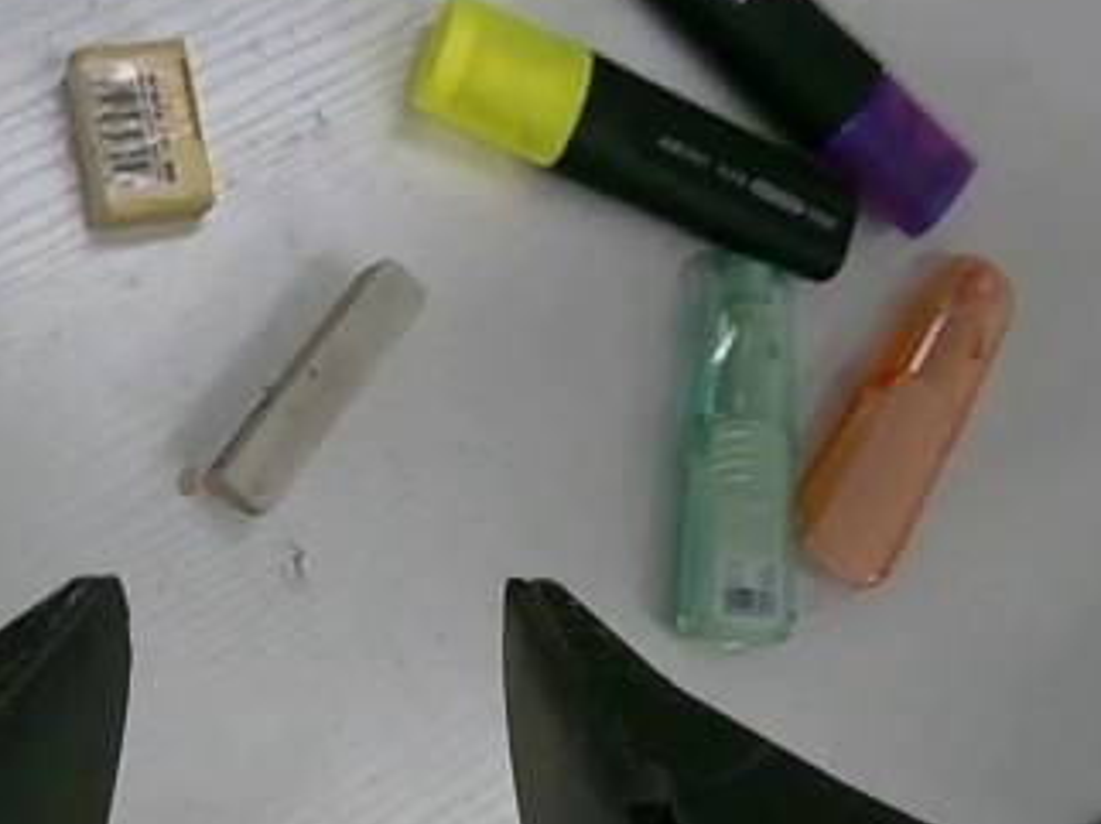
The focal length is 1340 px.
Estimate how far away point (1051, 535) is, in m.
0.324
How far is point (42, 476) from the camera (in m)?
0.254
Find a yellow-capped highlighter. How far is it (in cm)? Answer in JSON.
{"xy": [624, 135], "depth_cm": 27.9}
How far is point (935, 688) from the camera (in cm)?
31.1
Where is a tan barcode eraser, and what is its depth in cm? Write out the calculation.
Pixel: (138, 131)
Edge pixels: (118, 46), (156, 227)
Size in pixels = √((156 - 118)² + (227 - 46)²) = 185 px
Physical size ≈ 3.4 cm
Distance = focal length × physical size / size in pixels = 1340 × 3.4 / 185 = 24.6 cm
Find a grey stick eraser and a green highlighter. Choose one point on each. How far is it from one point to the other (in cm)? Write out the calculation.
Grey stick eraser: pixel (316, 384), depth ≈ 25.1 cm
Green highlighter: pixel (733, 449), depth ≈ 28.6 cm
Difference across the image ≈ 8.9 cm
Depth difference = 28.6 - 25.1 = 3.5 cm
Distance = √(difference across the image² + depth difference²) = √(8.9² + 3.5²) = 9.6 cm
